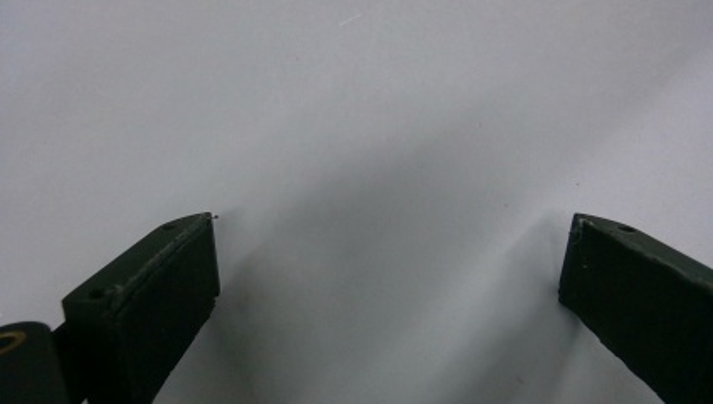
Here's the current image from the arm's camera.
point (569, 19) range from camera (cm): 14.3
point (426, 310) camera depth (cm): 10.5
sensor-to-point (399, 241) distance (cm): 11.3
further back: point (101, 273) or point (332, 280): point (332, 280)
